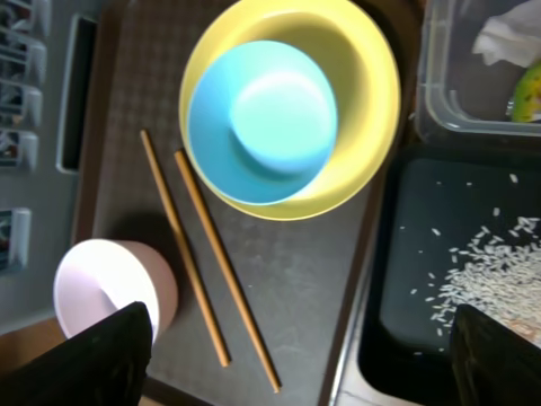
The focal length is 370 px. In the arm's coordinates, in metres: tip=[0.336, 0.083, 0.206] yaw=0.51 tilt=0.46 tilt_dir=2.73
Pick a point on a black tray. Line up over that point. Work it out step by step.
Black tray: at (451, 206)
Spot straight below the gripper: (371, 230)
Offset right in the picture ≈ 0.059 m
Offset up in the picture ≈ 0.020 m
Picture right, in the arm's axes = (cos(yaw), sin(yaw)) = (cos(0.51), sin(0.51)) = (0.873, 0.488)
Picture up, in the arm's axes = (-sin(yaw), cos(yaw)) = (-0.488, 0.873)
Move = offset right × picture right + offset up × picture up = 0.059 × (0.873, 0.488) + 0.020 × (-0.488, 0.873) = (0.042, 0.046) m
Goal = tip + move = (0.336, 0.083) + (0.042, 0.046) = (0.378, 0.129) m
Length of the move = √(0.042² + 0.046²) = 0.062 m
Already lined up (within 0.02 m)? 0.062 ≥ 0.02, so no
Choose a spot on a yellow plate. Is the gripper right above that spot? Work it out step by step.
Yellow plate: at (326, 27)
Spot straight below the gripper: (371, 230)
Offset right in the picture ≈ -0.039 m
Offset up in the picture ≈ 0.160 m
Picture right, in the arm's axes = (cos(yaw), sin(yaw)) = (cos(0.51), sin(0.51)) = (0.873, 0.488)
Picture up, in the arm's axes = (-sin(yaw), cos(yaw)) = (-0.488, 0.873)
Move = offset right × picture right + offset up × picture up = -0.039 × (0.873, 0.488) + 0.160 × (-0.488, 0.873) = (-0.112, 0.121) m
Goal = tip + move = (0.336, 0.083) + (-0.112, 0.121) = (0.224, 0.204) m
Length of the move = √((-0.112)² + 0.121²) = 0.165 m
Lined up (within 0.02 m)? 0.165 ≥ 0.02, so no
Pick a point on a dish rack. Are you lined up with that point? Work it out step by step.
Dish rack: at (18, 43)
Spot straight below the gripper: (371, 230)
Offset right in the picture ≈ -0.285 m
Offset up in the picture ≈ 0.150 m
Picture right, in the arm's axes = (cos(yaw), sin(yaw)) = (cos(0.51), sin(0.51)) = (0.873, 0.488)
Picture up, in the arm's axes = (-sin(yaw), cos(yaw)) = (-0.488, 0.873)
Move = offset right × picture right + offset up × picture up = -0.285 × (0.873, 0.488) + 0.150 × (-0.488, 0.873) = (-0.322, -0.008) m
Goal = tip + move = (0.336, 0.083) + (-0.322, -0.008) = (0.014, 0.075) m
Length of the move = √((-0.322)² + (-0.008)²) = 0.322 m
Lined up (within 0.02 m)? 0.322 ≥ 0.02, so no
